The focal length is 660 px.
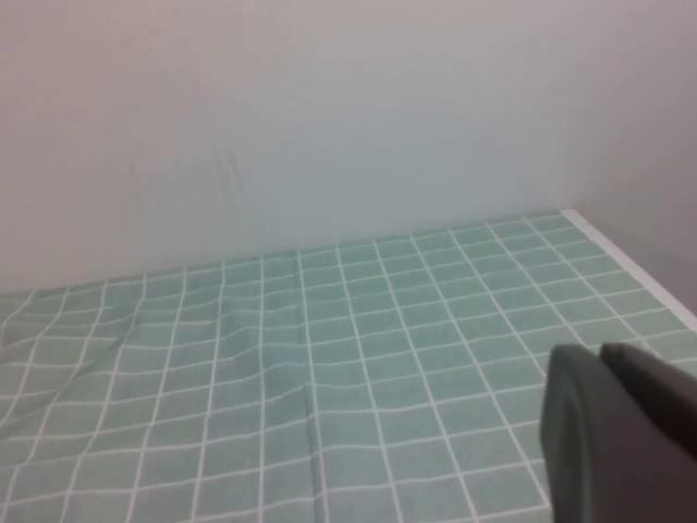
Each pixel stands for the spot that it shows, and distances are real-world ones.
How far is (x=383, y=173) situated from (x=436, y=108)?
97mm

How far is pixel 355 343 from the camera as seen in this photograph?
2.055ft

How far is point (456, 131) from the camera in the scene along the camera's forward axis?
773 millimetres

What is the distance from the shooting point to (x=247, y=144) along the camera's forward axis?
0.762 metres

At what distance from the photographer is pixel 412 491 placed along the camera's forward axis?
452mm

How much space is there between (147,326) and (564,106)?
1.748 ft

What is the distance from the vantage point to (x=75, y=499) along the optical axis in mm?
488

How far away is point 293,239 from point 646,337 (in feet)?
1.385

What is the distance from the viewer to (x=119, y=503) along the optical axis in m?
0.481

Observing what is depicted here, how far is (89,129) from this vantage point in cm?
73.9

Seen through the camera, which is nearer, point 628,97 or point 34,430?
point 34,430

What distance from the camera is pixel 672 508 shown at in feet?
0.151

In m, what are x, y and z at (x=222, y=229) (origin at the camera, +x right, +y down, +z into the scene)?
(-0.145, -0.049, 0.814)

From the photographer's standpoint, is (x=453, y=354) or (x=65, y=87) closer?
(x=453, y=354)

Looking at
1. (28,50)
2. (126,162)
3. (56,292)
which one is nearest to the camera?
(28,50)

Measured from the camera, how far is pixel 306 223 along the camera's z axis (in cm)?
81.9

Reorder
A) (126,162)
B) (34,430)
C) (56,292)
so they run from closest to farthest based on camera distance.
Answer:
(34,430)
(126,162)
(56,292)

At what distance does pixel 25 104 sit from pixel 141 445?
41.2cm

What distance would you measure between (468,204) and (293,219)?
219 mm

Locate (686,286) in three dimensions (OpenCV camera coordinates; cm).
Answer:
(47.2, 2.4, 90.4)

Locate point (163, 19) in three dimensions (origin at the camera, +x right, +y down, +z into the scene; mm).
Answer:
(-179, -256, 678)

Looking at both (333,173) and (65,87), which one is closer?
(65,87)

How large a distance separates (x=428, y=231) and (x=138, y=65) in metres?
0.388
